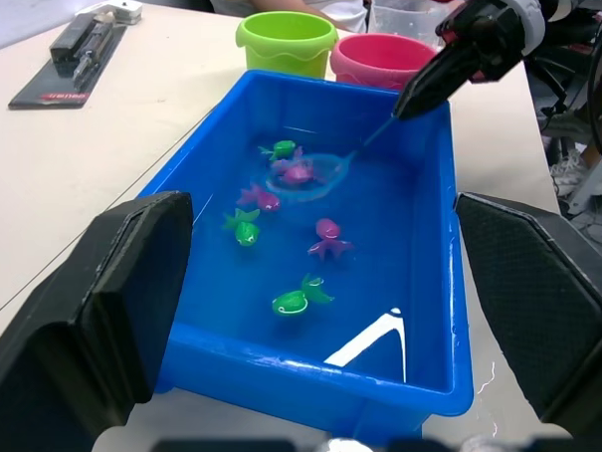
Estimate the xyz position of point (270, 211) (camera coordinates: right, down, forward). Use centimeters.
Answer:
(-2.5, -1.2, 31.5)

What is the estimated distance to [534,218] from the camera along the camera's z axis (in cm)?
7.1

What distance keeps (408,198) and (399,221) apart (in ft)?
0.104

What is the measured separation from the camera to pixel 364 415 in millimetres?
175

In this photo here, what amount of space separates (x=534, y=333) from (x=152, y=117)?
1.489ft

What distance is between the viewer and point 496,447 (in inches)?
1.91

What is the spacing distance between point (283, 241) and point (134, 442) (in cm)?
15.5

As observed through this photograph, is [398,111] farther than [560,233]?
Yes

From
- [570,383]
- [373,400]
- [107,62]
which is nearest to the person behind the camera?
[570,383]

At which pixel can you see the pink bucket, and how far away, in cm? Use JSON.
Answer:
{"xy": [381, 60], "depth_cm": 42.5}

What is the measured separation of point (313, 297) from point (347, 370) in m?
0.093

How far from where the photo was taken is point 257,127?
378mm

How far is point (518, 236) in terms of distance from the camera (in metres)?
0.073

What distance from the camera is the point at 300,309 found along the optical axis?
0.243 metres

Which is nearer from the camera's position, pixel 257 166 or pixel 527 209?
pixel 527 209

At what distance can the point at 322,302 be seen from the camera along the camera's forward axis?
0.824ft

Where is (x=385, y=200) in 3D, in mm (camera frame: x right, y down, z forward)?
(71, -21, 329)

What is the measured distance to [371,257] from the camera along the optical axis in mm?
282
